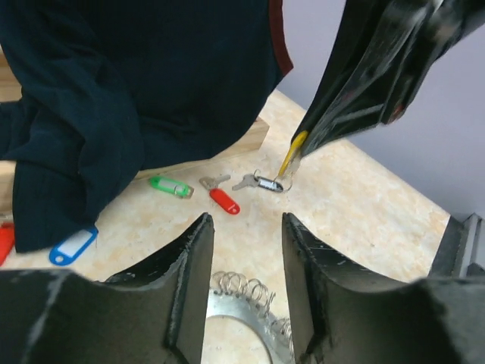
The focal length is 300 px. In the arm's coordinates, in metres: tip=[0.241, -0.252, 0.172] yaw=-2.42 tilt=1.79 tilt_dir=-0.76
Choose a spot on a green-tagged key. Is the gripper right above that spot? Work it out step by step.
Green-tagged key: pixel (179, 189)
Going straight down, the gripper lands at: (183, 355)
Error right in the image ≈ -0.042 m
Error up in the image ≈ 0.186 m
Image right, in the arm's axes = (cos(yaw), sin(yaw)) = (cos(-2.42), sin(-2.42)) = (-0.751, -0.661)
Image up, in the arm's axes = (-sin(yaw), cos(yaw)) = (0.661, -0.751)
Move = error right × image right + error up × image up = -0.042 × (-0.751, -0.661) + 0.186 × (0.661, -0.751) = (0.154, -0.112) m
Goal = tip + move = (0.241, -0.252) + (0.154, -0.112) = (0.395, -0.364) m
Length of the move = √(0.154² + (-0.112)²) = 0.190 m
Lined up (within 0.02 m)? 0.190 ≥ 0.02, so no
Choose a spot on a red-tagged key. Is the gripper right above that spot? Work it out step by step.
Red-tagged key: pixel (217, 195)
Going straight down, the gripper lands at: (183, 355)
Error right in the image ≈ 0.007 m
Error up in the image ≈ 0.197 m
Image right, in the arm's axes = (cos(yaw), sin(yaw)) = (cos(-2.42), sin(-2.42)) = (-0.751, -0.661)
Image up, in the arm's axes = (-sin(yaw), cos(yaw)) = (0.661, -0.751)
Move = error right × image right + error up × image up = 0.007 × (-0.751, -0.661) + 0.197 × (0.661, -0.751) = (0.125, -0.153) m
Goal = tip + move = (0.241, -0.252) + (0.125, -0.153) = (0.366, -0.405) m
Length of the move = √(0.125² + (-0.153)²) = 0.198 m
Lined up (within 0.02 m)? 0.198 ≥ 0.02, so no
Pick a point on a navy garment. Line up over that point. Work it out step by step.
Navy garment: pixel (135, 86)
Going straight down, the gripper lands at: (183, 355)
Error right in the image ≈ -0.123 m
Error up in the image ≈ 0.230 m
Image right, in the arm's axes = (cos(yaw), sin(yaw)) = (cos(-2.42), sin(-2.42)) = (-0.751, -0.661)
Image up, in the arm's axes = (-sin(yaw), cos(yaw)) = (0.661, -0.751)
Move = error right × image right + error up × image up = -0.123 × (-0.751, -0.661) + 0.230 × (0.661, -0.751) = (0.244, -0.091) m
Goal = tip + move = (0.241, -0.252) + (0.244, -0.091) = (0.485, -0.343) m
Length of the move = √(0.244² + (-0.091)²) = 0.260 m
Lined up before the move (within 0.02 m)? 0.260 ≥ 0.02, so no
